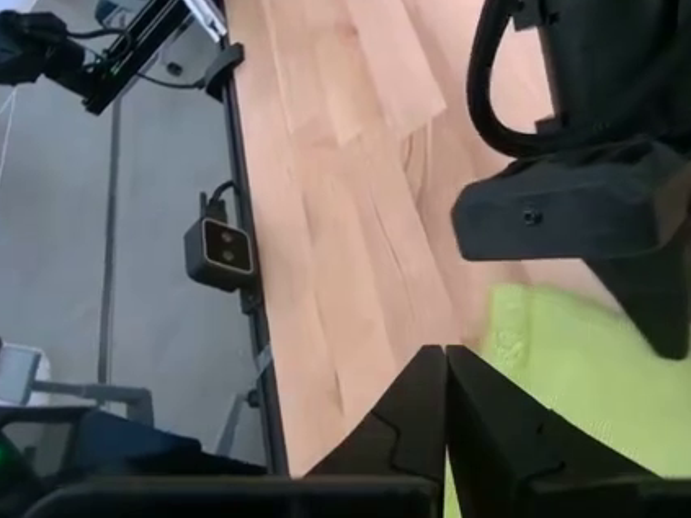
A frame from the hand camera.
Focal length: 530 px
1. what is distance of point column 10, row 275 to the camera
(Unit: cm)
Estimated at 338 cm.
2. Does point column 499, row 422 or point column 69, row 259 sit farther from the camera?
It would be point column 69, row 259.
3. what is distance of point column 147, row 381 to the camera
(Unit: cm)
That's 203 cm.
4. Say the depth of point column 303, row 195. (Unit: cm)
Looks like 44 cm.
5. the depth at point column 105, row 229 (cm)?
Looks like 270 cm.
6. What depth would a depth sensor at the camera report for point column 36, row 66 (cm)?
About 75 cm from the camera.
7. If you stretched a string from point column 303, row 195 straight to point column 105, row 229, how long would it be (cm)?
Close to 252 cm.
